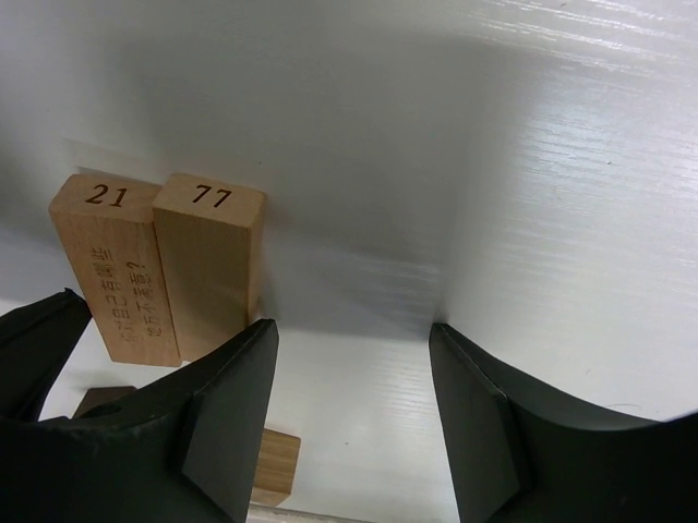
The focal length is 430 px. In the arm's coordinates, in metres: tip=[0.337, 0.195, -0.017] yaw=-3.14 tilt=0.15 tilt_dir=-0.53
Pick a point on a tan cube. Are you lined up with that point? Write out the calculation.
Tan cube: at (100, 213)
Spot straight below the gripper: (349, 326)
Offset right in the picture ≈ -0.057 m
Offset up in the picture ≈ 0.057 m
Picture right, in the arm's axes = (cos(yaw), sin(yaw)) = (cos(-3.14), sin(-3.14)) = (-1.000, -0.002)
Picture up, in the arm's axes = (-sin(yaw), cos(yaw)) = (0.002, -1.000)
Move = offset right × picture right + offset up × picture up = -0.057 × (-1.000, -0.002) + 0.057 × (0.002, -1.000) = (0.057, -0.057) m
Target = tip + move = (0.337, 0.195) + (0.057, -0.057) = (0.394, 0.138) m
Distance to move = √(0.057² + (-0.057)²) = 0.081 m
Lined up (within 0.02 m)? 0.081 ≥ 0.02, so no
